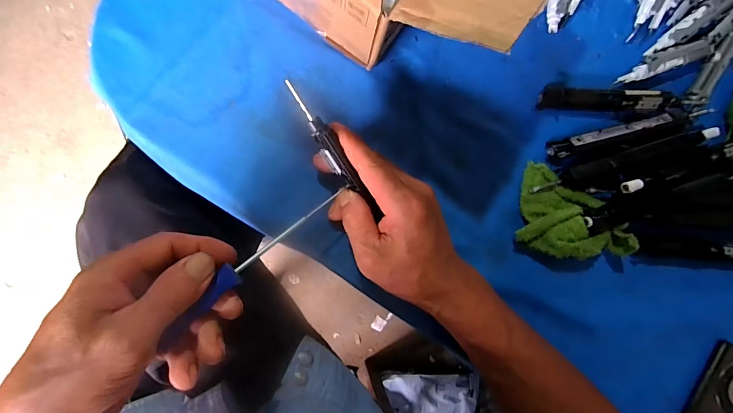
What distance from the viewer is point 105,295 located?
20.7cm

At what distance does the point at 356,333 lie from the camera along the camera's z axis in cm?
95.1

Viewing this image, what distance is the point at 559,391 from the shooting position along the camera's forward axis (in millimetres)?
287

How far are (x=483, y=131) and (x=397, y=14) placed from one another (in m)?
0.148

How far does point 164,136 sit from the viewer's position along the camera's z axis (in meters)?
0.315

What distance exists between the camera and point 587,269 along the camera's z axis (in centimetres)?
35.4

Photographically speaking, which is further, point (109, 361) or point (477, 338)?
point (477, 338)

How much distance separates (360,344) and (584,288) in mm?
696

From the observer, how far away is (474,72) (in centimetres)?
34.1

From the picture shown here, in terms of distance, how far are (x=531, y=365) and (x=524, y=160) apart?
179 millimetres

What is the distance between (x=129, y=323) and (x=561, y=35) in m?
0.430

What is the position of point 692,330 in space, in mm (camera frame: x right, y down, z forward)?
(324, 123, 363)

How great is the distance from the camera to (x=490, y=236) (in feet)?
1.119

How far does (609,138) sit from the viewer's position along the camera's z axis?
1.116ft

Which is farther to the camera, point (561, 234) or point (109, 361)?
point (561, 234)

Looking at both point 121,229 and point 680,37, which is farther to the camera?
point 680,37

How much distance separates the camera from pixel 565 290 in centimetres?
35.2

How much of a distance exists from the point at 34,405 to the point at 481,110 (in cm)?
36.5

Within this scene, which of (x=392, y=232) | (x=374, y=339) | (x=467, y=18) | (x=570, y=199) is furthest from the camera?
(x=374, y=339)

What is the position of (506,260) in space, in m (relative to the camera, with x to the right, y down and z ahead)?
(0.131, 0.050, 0.342)

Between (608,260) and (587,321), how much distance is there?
6.2 centimetres

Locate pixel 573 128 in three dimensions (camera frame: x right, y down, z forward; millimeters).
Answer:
(200, -76, 354)

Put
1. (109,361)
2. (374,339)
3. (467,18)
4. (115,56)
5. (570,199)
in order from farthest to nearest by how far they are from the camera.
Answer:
(374,339) > (570,199) > (115,56) > (467,18) > (109,361)
